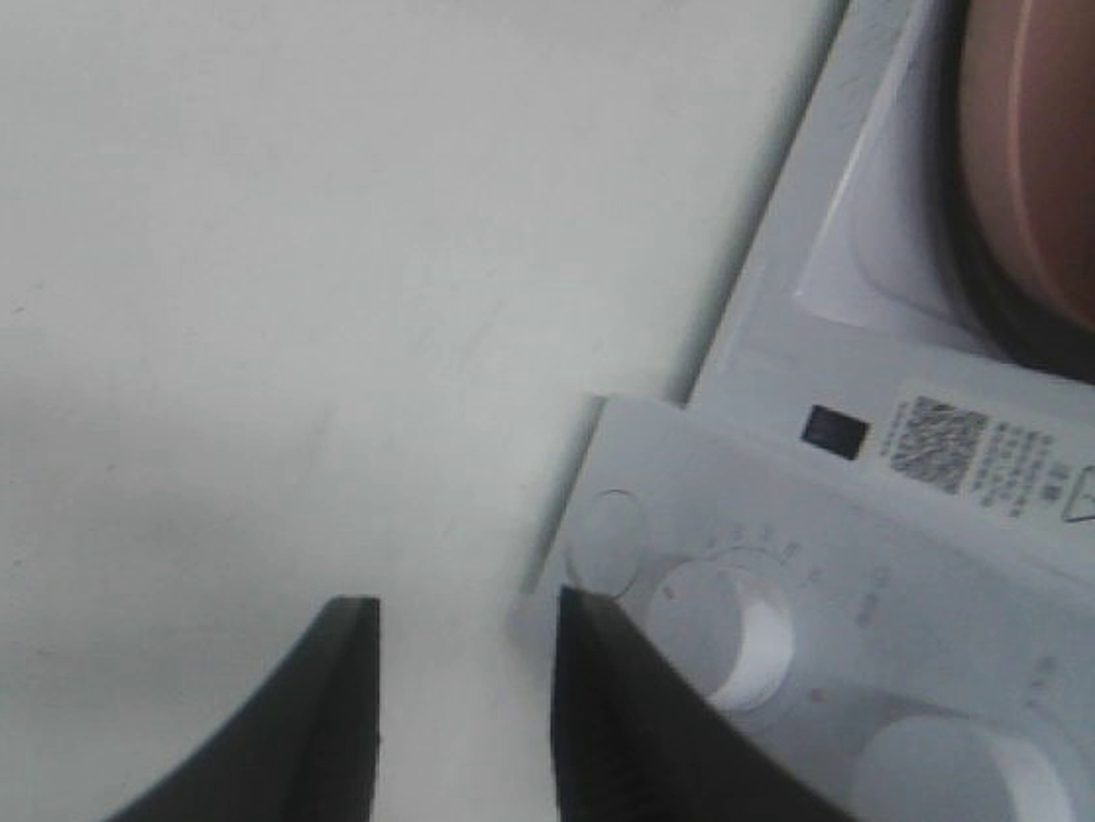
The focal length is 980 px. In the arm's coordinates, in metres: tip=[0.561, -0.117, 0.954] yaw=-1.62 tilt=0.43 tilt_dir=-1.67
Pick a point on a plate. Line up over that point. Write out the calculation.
Plate: pixel (1035, 138)
Where the gripper would land: (170, 289)
Error right in the picture ~ 0.269 m
Error up in the picture ~ 0.040 m
Picture right, in the arm's axes = (cos(yaw), sin(yaw)) = (cos(-1.62), sin(-1.62)) = (-0.049, -0.999)
Picture up, in the arm's axes = (-sin(yaw), cos(yaw)) = (0.999, -0.049)
Move = error right * picture right + error up * picture up = 0.269 * (-0.049, -0.999) + 0.040 * (0.999, -0.049) = (0.027, -0.271) m
New position = tip + move = (0.561, -0.117) + (0.027, -0.271) = (0.588, -0.388) m
Distance to move = sqrt(0.027**2 + (-0.271)**2) = 0.272 m
Lined up already (within 0.02 m)? 0.272 >= 0.02, so no
